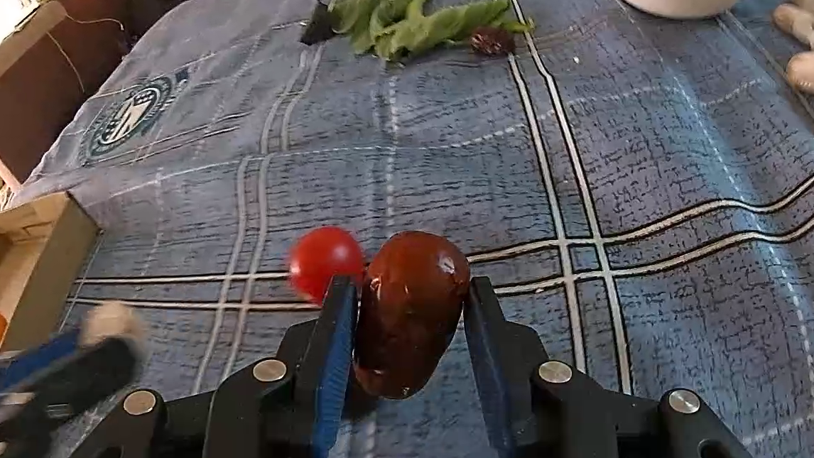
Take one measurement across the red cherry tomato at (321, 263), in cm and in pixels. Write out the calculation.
Real size ≈ 3.0 cm
Opposite edges: (290, 280), (358, 245)
Apparent size = √((358 − 290)² + (280 − 245)²) = 76 px
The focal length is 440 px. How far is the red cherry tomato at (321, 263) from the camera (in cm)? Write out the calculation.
Distance from the camera = focal length × real size / apparent size = 440 × 3.0 / 76 = 17.4 cm
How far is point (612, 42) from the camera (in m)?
0.22
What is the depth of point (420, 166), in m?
0.20
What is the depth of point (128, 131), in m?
0.37
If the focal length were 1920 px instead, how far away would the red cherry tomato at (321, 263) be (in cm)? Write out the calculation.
Distance from the camera = focal length × real size / apparent size = 1920 × 3.0 / 76 = 75.8 cm
